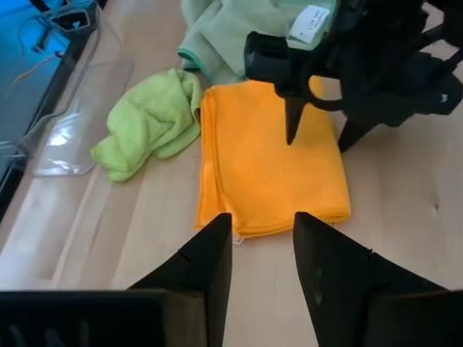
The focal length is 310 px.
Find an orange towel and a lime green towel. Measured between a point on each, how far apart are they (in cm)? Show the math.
Orange towel: pixel (269, 179), depth ≈ 33.4 cm
Lime green towel: pixel (153, 126), depth ≈ 40.6 cm
Gap in the image plane ≈ 15.7 cm
Depth gap = 40.6 - 33.4 = 7.2 cm
Straight-line distance = sqrt(gap in the image plane^2 + depth gap^2) = sqrt(15.7^2 + 7.2^2) = 17.3 cm
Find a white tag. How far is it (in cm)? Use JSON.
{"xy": [310, 20], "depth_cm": 41.7}
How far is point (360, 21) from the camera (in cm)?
22.1
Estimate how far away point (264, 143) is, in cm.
35.8
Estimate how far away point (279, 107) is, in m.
0.38
